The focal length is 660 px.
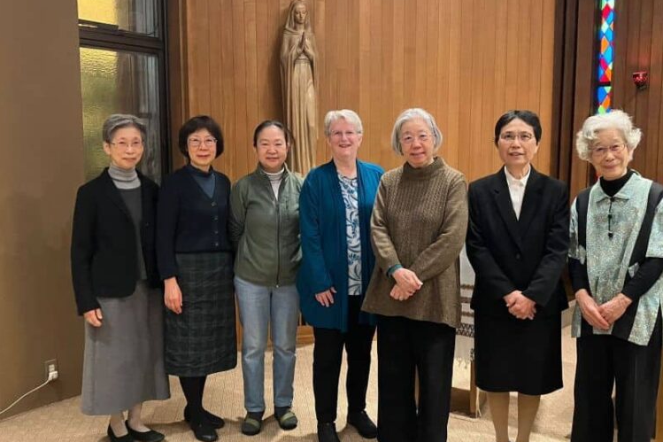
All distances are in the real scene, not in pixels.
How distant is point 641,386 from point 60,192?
2.80 meters

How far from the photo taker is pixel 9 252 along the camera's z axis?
3.22 m

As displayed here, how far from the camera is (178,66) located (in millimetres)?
4098

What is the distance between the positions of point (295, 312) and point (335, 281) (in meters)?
0.39

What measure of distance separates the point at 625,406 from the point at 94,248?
214cm

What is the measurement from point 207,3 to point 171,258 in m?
1.99

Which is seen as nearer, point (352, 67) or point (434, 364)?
point (434, 364)

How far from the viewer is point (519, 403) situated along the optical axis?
257 centimetres

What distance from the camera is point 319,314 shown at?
269 cm

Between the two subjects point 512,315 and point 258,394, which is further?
point 258,394

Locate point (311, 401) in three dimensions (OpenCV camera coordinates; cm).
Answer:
(-10, 92, 337)

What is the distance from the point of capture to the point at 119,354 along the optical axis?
275 centimetres

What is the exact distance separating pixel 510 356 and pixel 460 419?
0.85 metres

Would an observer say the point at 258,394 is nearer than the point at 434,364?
No

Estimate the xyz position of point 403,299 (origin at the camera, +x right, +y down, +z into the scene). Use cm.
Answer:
(27, 29, 242)

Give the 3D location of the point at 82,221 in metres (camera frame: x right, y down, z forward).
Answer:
(-1.00, 0.00, 2.69)

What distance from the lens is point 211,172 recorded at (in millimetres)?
2926

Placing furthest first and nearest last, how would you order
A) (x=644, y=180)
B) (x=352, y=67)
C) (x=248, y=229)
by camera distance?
1. (x=352, y=67)
2. (x=248, y=229)
3. (x=644, y=180)

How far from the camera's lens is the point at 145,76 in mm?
4100

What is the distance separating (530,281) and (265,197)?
117 cm

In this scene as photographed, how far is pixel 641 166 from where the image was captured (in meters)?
5.22

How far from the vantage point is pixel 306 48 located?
4.16 meters

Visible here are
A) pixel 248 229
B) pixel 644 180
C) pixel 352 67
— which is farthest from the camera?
pixel 352 67
